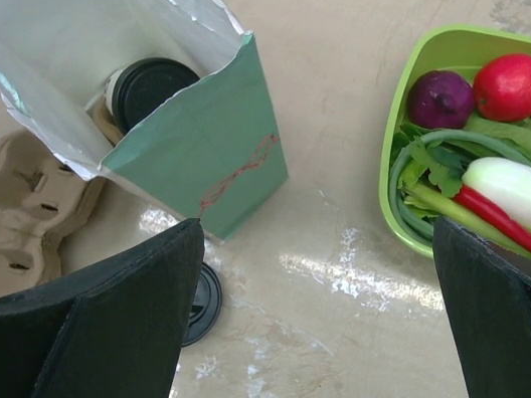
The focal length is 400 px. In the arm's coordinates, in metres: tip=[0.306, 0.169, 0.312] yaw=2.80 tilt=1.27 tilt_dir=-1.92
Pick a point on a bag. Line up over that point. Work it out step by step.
Bag: pixel (90, 2)
Going straight down, the gripper lands at: (314, 303)
Offset right in the image ≈ -0.205 m
Offset up in the image ≈ 0.241 m
Image right, in the arm's axes = (cos(yaw), sin(yaw)) = (cos(2.80), sin(2.80)) = (-0.942, 0.335)
Image up, in the arm's axes = (-sin(yaw), cos(yaw)) = (-0.335, -0.942)
Move = offset right · image right + offset up · image up = -0.205 · (-0.942, 0.335) + 0.241 · (-0.335, -0.942) = (0.112, -0.296) m
Goal = tip + move = (0.306, 0.169) + (0.112, -0.296) = (0.418, -0.127) m
Length of the move = √(0.112² + (-0.296)²) = 0.316 m
Lined up already (within 0.02 m)? 0.316 ≥ 0.02, so no
